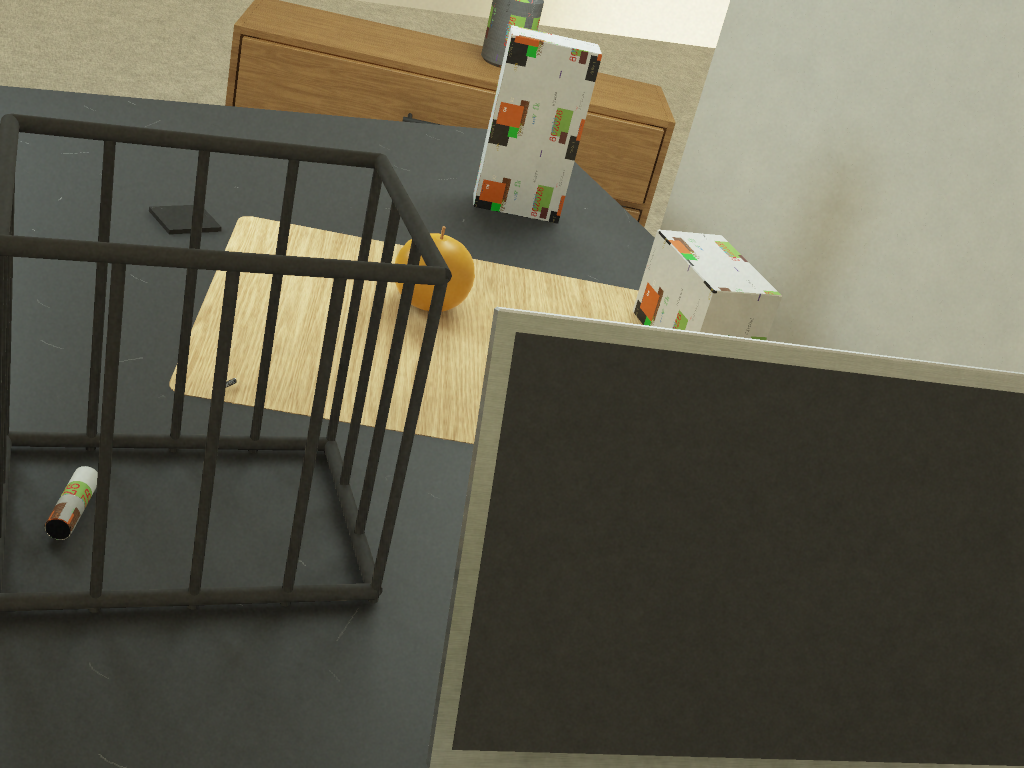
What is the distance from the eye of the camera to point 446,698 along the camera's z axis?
54.1 centimetres

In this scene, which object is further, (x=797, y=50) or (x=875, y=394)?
(x=797, y=50)

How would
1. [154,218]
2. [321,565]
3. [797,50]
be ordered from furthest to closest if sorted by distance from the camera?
[797,50]
[154,218]
[321,565]

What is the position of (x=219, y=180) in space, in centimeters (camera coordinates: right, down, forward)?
(-26.7, -18.6, 110.0)

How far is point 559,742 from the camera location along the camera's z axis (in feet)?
1.83

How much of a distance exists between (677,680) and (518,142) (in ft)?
2.29

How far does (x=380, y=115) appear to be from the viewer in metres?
1.98

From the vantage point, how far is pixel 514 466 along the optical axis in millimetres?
527

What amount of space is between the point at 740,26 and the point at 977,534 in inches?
38.53

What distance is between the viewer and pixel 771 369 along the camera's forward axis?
54.6 centimetres

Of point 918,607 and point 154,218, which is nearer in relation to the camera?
point 918,607

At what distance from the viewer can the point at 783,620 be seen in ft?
1.88

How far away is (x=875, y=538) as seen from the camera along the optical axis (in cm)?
57.6

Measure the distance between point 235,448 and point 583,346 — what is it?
300 mm

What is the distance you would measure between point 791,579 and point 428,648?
0.19 metres

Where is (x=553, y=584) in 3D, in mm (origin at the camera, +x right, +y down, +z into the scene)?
(19, 90, 542)

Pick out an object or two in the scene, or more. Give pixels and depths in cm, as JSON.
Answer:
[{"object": "battery", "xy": [71, 503], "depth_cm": 64.5}]

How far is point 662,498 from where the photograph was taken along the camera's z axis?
1.792ft
